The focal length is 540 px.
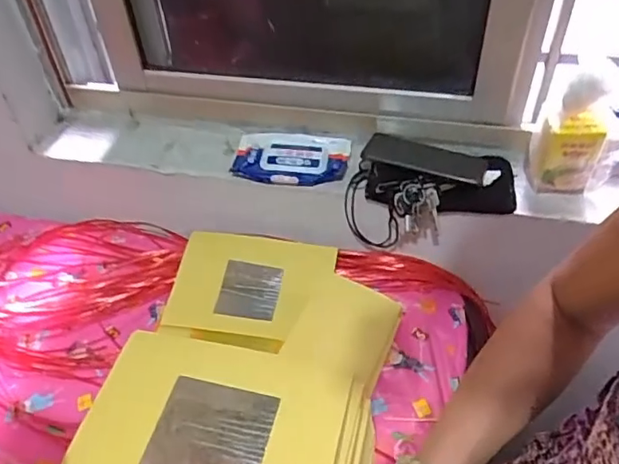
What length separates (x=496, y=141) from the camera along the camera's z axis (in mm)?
769

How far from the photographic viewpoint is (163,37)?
891 mm

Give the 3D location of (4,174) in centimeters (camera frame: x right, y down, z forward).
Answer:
(-54.1, -10.3, 96.6)

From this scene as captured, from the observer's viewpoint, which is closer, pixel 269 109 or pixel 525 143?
pixel 525 143

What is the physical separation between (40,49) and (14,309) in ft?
1.433

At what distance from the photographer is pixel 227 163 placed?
2.785 ft

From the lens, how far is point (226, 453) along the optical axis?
473 mm

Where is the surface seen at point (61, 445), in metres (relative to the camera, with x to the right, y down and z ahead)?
(-0.311, 0.267, 0.681)

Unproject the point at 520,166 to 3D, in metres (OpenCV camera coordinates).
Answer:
(0.302, -0.094, 0.780)

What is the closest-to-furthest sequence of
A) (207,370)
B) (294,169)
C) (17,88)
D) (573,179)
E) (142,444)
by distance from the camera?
(142,444) → (207,370) → (573,179) → (294,169) → (17,88)

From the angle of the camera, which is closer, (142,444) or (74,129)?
(142,444)

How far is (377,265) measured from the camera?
0.814m

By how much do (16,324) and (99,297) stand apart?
11.9 cm

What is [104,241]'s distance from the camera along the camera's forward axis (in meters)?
0.928

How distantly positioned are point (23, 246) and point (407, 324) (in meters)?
0.645

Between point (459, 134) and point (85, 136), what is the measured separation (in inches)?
24.15

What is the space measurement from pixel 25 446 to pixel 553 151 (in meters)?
0.753

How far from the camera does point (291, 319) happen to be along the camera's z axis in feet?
2.508

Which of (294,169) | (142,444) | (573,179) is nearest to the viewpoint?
(142,444)

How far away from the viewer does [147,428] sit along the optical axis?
1.595 feet

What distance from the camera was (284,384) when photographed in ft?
1.681

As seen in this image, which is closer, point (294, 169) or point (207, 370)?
point (207, 370)

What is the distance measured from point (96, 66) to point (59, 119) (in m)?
0.148
